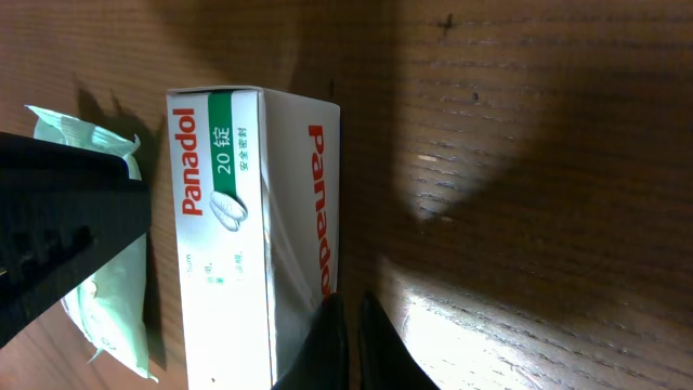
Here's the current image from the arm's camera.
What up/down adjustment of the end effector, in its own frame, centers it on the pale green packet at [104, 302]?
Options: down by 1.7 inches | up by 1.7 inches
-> down by 1.7 inches
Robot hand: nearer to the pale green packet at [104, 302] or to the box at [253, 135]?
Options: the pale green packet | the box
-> the box
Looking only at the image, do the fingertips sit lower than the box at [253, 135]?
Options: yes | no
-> yes
